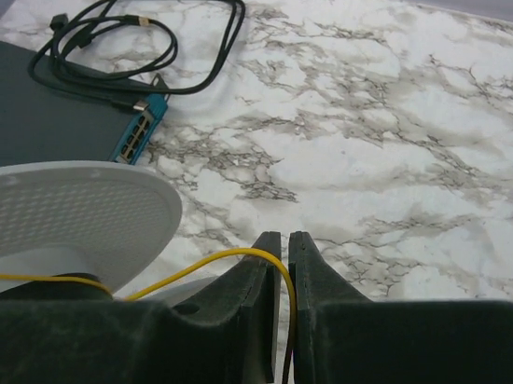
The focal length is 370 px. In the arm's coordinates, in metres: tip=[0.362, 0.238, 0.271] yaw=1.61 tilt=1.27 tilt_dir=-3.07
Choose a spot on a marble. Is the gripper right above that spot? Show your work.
Marble: pixel (417, 135)
Where the gripper would land: (315, 305)
Error right in the image ≈ 0.128 m
Error up in the image ≈ 0.194 m
Image right, in the arm's axes = (cos(yaw), sin(yaw)) = (cos(1.61), sin(1.61)) = (-0.039, 0.999)
Image up, in the arm's axes = (-sin(yaw), cos(yaw)) = (-0.999, -0.039)
Move = error right · image right + error up · image up = 0.128 · (-0.039, 0.999) + 0.194 · (-0.999, -0.039) = (-0.199, 0.120) m
Target = tip + move = (0.362, 0.238) + (-0.199, 0.120) = (0.163, 0.358) m
Distance to move = √((-0.199)² + 0.120²) = 0.232 m
Lined up (within 0.02 m)? 0.232 ≥ 0.02, so no
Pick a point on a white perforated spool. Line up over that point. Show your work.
White perforated spool: pixel (115, 213)
Where the gripper would land: (315, 305)
Error right in the image ≈ -0.091 m
Error up in the image ≈ 0.024 m
Image right, in the arm's axes = (cos(yaw), sin(yaw)) = (cos(1.61), sin(1.61)) = (-0.039, 0.999)
Image up, in the arm's axes = (-sin(yaw), cos(yaw)) = (-0.999, -0.039)
Move = error right · image right + error up · image up = -0.091 · (-0.039, 0.999) + 0.024 · (-0.999, -0.039) = (-0.020, -0.092) m
Target = tip + move = (0.362, 0.238) + (-0.020, -0.092) = (0.342, 0.146) m
Distance to move = √((-0.020)² + (-0.092)²) = 0.094 m
Already lined up (within 0.02 m)? 0.094 ≥ 0.02, so no
